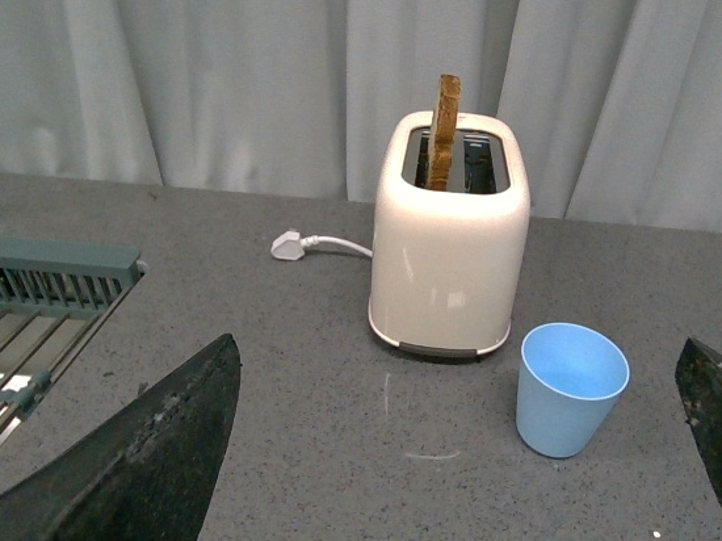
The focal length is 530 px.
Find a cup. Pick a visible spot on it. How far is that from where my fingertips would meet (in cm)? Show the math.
Where the fingertips would meet: pixel (452, 368), depth: about 10.2 cm
Cup: pixel (574, 372), depth: about 42.9 cm
Forward = object depth - fingertip depth = 42.9 - 10.2 = 32.7 cm
Right of the fingertips: about 12.9 cm
Down from the fingertips: about 7.2 cm
Straight-line distance = sqrt(forward^2 + right^2 + down^2) = sqrt(32.7^2 + 12.9^2 + 7.2^2) = 35.9 cm
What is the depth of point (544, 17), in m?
0.585
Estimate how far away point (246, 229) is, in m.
0.665
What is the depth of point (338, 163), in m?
0.729
